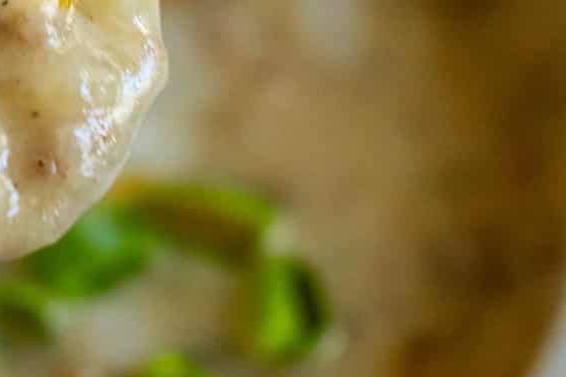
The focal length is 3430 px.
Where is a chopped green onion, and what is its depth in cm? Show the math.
Position in the image: (207, 217)
Edge pixels: (109, 203), (276, 228)
Apparent size = √((276 - 109)² + (228 - 203)²) = 169 px
Physical size ≈ 1.9 cm
Depth = focal length × physical size / apparent size = 3430 × 1.9 / 169 = 38.6 cm
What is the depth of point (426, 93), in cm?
41.1
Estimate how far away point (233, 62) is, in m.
0.414
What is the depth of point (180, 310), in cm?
39.1
